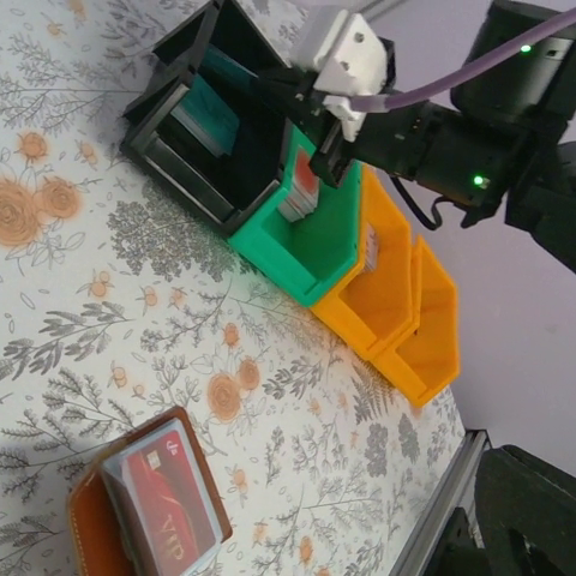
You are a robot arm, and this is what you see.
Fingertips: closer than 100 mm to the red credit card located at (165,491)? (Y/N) N.
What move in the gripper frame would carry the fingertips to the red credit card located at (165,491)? Left 40 mm; down 167 mm; forward 154 mm.
